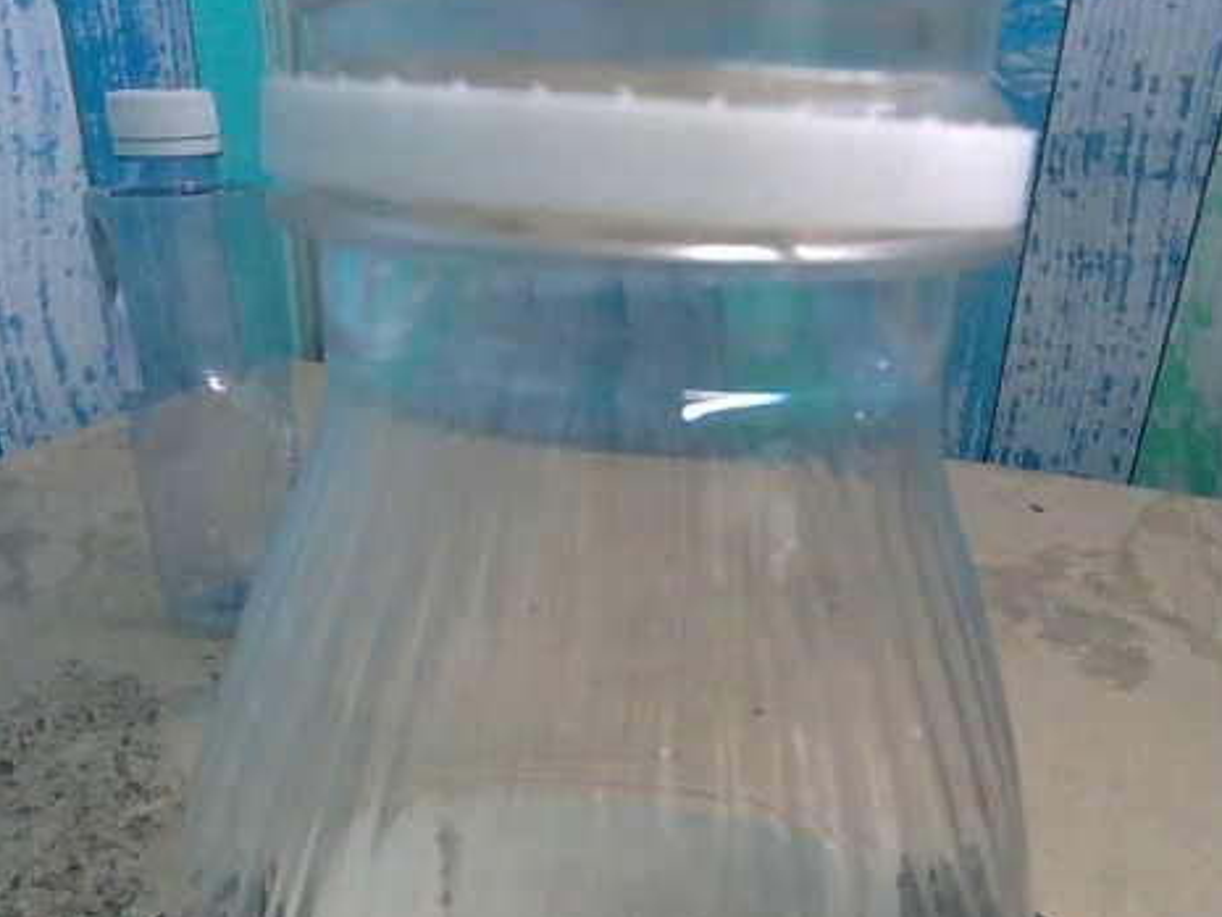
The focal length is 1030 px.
**To slide the white cap at [151, 122] to the nearest side edge of the photo, which way should it move, left or right?**
Left

**Which half, top or bottom, does the white cap at [151, 122] occupy after the frame is given a three-quarter turn clockwise?**
Bottom

